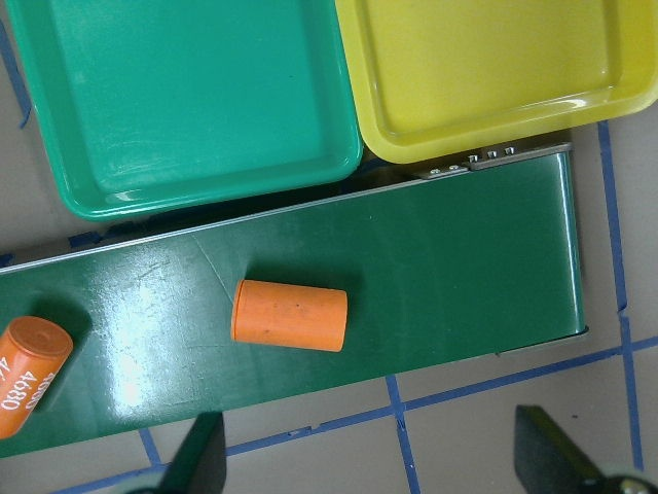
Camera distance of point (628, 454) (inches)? 19.9 in
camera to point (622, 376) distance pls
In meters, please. 0.484 m
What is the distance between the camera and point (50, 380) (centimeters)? 36.3 cm
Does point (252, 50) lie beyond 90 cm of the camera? no
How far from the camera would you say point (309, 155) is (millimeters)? 417 mm
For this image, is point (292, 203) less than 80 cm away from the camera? yes
